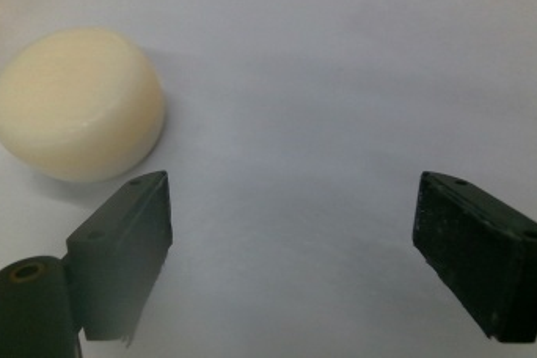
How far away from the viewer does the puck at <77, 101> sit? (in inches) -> about 5.2 in
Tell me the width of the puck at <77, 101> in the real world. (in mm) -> about 64 mm
